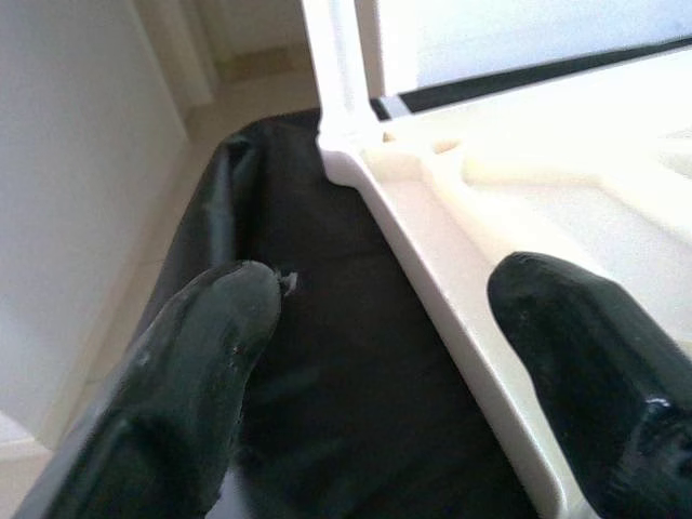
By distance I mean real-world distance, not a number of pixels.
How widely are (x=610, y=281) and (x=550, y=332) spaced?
0.043 feet

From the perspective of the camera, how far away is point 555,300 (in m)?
0.077

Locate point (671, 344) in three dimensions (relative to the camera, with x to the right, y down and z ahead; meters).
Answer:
(0.046, 0.012, 0.063)

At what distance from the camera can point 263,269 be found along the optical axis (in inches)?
3.73

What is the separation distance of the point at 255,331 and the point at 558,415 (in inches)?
2.20

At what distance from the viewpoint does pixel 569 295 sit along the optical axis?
0.074 meters

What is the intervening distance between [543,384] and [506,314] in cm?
1.8

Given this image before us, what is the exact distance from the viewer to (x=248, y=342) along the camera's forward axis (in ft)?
0.262

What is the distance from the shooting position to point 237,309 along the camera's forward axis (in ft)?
0.257

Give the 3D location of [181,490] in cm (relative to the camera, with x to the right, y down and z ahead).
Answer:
(-2.4, 3.2, 6.1)

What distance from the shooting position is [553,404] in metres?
0.077

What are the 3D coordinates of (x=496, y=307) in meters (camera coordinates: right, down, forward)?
(0.032, 0.010, 0.098)

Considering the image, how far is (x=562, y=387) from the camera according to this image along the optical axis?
0.243ft

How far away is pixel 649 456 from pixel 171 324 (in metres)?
0.070

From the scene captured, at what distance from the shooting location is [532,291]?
85 mm

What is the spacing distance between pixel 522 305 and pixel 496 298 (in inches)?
0.42

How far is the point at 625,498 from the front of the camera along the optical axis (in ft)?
0.207
